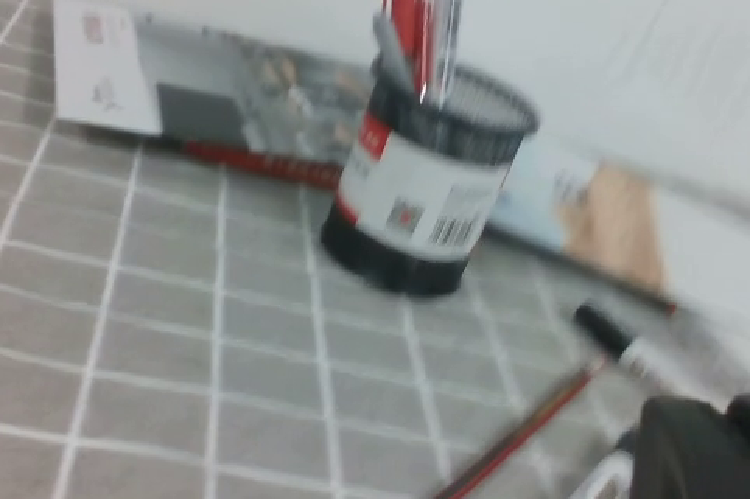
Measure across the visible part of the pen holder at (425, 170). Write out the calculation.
True span ≈ 13.3 cm
Edge pixels: (393, 290), (465, 67)
Span in the image = √((465 − 393)² + (290 − 67)²) = 234 px
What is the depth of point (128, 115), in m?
0.522
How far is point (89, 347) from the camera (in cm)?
37.1
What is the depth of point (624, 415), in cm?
46.1
